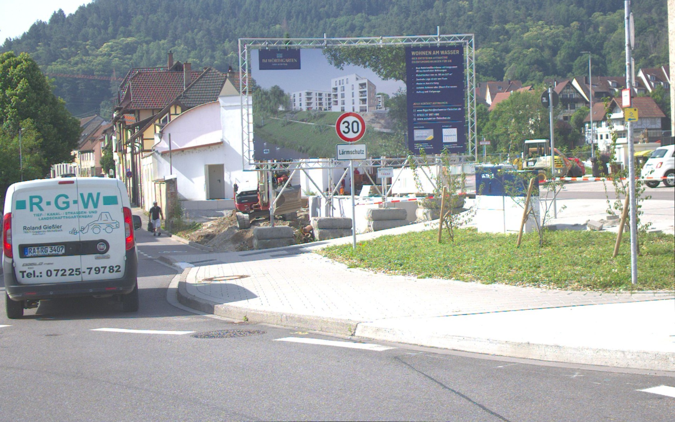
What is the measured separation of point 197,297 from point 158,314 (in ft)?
3.75

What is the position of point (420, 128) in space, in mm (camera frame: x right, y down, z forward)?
(2391, -2179, 33633)

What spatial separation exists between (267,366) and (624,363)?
2923 mm

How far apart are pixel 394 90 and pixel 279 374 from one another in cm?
2419

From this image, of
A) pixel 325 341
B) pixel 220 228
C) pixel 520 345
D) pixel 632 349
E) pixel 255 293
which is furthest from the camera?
pixel 220 228

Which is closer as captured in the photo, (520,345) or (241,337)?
(520,345)

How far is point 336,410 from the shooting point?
8.24 m

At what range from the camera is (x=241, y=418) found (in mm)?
7965

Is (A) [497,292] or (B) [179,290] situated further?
(B) [179,290]

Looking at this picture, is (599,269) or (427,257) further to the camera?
(427,257)

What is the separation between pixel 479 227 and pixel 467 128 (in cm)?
915

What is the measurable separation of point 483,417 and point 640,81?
6705 mm

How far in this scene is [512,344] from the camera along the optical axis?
1043 cm

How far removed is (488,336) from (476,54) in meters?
23.7

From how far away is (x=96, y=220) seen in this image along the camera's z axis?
15386mm

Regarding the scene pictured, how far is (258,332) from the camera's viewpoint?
1288 centimetres

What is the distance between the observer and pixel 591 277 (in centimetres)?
1425

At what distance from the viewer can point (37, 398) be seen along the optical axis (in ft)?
28.8

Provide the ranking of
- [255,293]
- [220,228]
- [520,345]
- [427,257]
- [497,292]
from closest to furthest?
[520,345] → [497,292] → [255,293] → [427,257] → [220,228]

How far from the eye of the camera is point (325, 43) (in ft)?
109

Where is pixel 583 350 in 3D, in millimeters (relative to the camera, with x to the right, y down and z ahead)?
(2028, 1168, 9851)

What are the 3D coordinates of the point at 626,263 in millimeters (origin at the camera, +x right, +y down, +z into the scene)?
(3745, 721, 15510)

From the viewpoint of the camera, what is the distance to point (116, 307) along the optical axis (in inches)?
660
